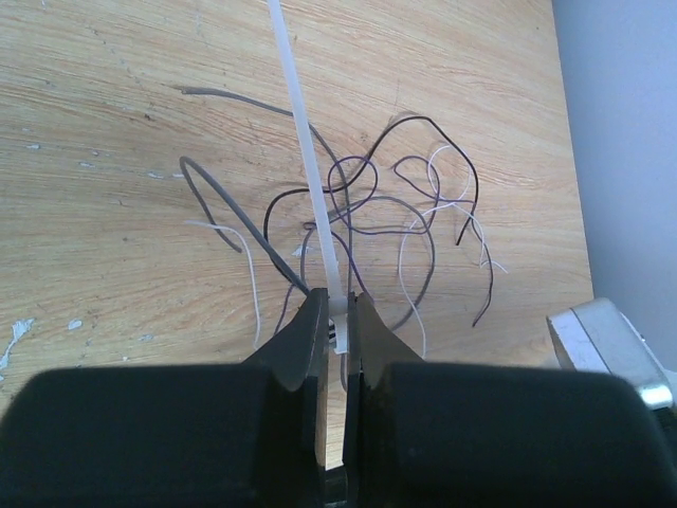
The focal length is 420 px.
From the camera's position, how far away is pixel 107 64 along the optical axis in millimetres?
258

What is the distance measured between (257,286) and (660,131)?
0.671m

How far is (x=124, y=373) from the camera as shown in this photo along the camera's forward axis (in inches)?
1.34

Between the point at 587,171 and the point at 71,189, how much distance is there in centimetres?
75.2

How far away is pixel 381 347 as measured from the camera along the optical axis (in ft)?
0.297

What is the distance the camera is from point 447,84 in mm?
473

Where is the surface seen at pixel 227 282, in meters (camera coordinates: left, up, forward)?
(0.078, -0.019, 0.290)

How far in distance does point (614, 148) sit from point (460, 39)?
36.0 cm

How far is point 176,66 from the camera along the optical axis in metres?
0.284

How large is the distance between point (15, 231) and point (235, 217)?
12.7 cm

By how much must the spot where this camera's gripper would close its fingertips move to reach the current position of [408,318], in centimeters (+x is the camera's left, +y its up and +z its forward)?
(-7.3, -4.2, 24.3)

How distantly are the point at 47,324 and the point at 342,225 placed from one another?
219 mm

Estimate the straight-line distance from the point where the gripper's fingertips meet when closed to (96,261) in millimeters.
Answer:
165

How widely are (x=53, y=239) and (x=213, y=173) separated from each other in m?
0.107

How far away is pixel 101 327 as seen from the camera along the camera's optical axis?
0.785 ft

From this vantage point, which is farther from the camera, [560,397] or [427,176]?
[427,176]

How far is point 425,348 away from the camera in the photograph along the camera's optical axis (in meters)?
0.402

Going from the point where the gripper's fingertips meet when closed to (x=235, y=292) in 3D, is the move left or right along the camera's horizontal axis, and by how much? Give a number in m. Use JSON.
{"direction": "left", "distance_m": 0.067}

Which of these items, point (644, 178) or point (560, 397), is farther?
point (644, 178)

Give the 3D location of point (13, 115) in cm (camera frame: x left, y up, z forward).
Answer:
(17.9, 7.7, 22.6)

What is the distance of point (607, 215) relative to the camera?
2.236 ft

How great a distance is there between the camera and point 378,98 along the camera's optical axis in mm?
402

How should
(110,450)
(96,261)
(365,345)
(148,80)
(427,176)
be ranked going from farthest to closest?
1. (427,176)
2. (148,80)
3. (96,261)
4. (365,345)
5. (110,450)

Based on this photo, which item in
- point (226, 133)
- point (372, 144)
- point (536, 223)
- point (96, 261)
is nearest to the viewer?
point (96, 261)

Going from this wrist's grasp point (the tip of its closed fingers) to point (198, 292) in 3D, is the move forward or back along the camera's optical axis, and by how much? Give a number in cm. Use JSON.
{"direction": "forward", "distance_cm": 12.6}

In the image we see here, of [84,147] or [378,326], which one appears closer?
[378,326]

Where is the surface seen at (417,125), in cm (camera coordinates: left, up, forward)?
(-8.2, 13.6, 43.3)
